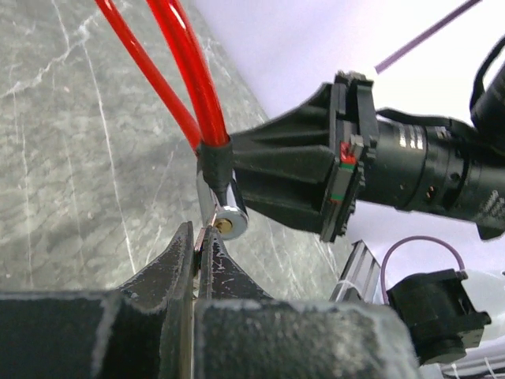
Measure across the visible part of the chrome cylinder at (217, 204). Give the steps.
Real size ≈ 2.3 cm
Edge pixels: (200, 207), (242, 200)
Size in the image = √((242 − 200)² + (207 − 200)²) = 43 px
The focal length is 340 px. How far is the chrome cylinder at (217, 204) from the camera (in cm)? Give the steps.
Distance = focal length × real size ÷ size in the image = 340 × 2.3 ÷ 43 = 18.2 cm
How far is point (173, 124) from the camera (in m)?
0.415
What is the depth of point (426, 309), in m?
0.361
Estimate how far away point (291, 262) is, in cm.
44.8
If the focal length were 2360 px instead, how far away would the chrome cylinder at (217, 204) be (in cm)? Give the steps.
Distance = focal length × real size ÷ size in the image = 2360 × 2.3 ÷ 43 = 126.2 cm
